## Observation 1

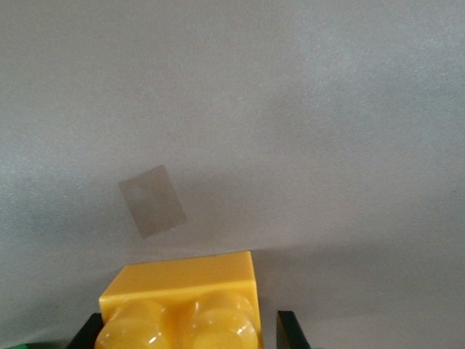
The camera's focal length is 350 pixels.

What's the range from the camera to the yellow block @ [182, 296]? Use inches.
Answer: approx. 5.2 inches
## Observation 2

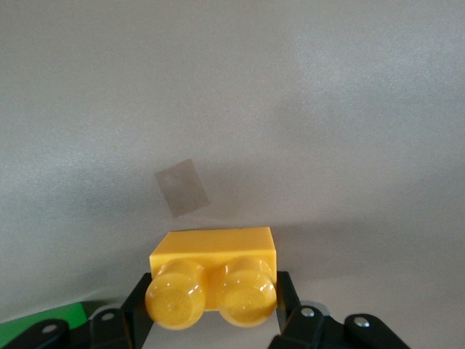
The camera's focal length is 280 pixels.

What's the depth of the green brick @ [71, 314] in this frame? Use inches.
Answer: approx. 6.8 inches
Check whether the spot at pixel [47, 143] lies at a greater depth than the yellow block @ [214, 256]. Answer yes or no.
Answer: yes
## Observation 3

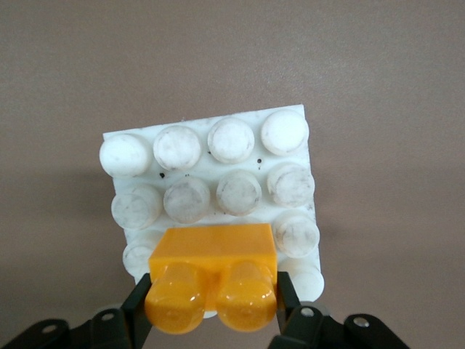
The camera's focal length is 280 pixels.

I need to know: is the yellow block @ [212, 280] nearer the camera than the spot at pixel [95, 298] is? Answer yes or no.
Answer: yes
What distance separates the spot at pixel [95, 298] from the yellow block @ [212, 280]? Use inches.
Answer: approx. 4.5 inches
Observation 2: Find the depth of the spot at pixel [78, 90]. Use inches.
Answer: approx. 6.4 inches
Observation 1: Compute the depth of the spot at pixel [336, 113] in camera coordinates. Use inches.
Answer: approx. 6.5 inches
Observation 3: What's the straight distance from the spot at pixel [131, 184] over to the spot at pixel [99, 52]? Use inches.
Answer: approx. 3.3 inches
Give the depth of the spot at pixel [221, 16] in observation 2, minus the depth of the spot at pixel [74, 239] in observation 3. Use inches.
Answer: -1.4 inches
